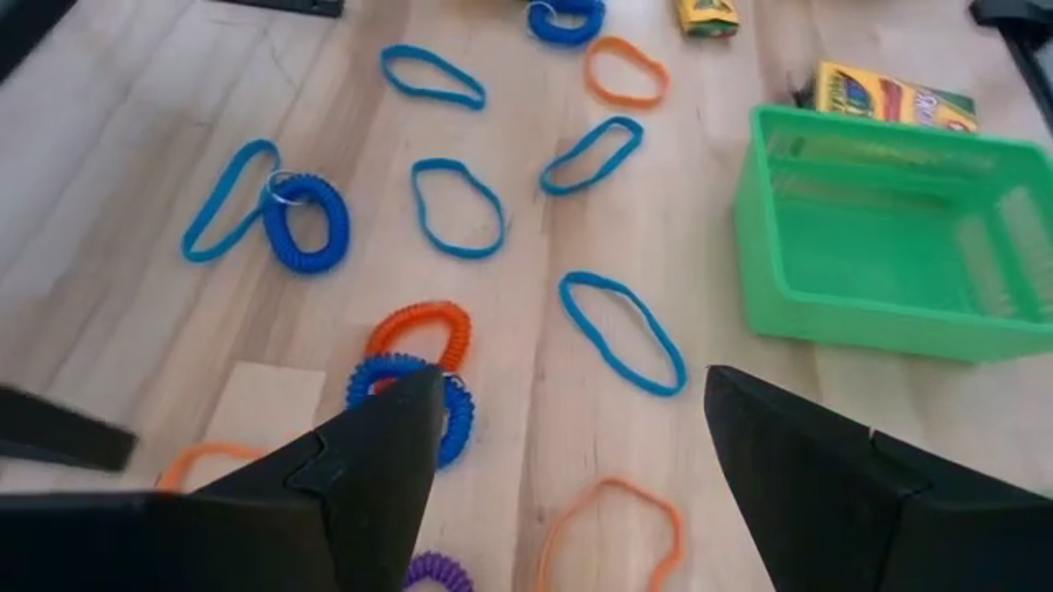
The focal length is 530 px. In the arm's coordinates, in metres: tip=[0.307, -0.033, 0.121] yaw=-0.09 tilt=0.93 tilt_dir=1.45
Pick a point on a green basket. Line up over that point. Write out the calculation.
Green basket: pixel (890, 231)
Where the gripper would land: (543, 519)
Error right in the picture ≈ 0.203 m
Error up in the picture ≈ 0.157 m
Picture right, in the arm's axes = (cos(yaw), sin(yaw)) = (cos(-0.09), sin(-0.09)) = (0.996, -0.090)
Picture up, in the arm's axes = (-sin(yaw), cos(yaw)) = (0.090, 0.996)
Move = error right × picture right + error up × picture up = 0.203 × (0.996, -0.090) + 0.157 × (0.090, 0.996) = (0.216, 0.138) m
New position = tip + move = (0.307, -0.033) + (0.216, 0.138) = (0.523, 0.105) m
Length of the move = √(0.216² + 0.138²) = 0.256 m
Lined up before moving (within 0.02 m)? 0.256 ≥ 0.02, so no
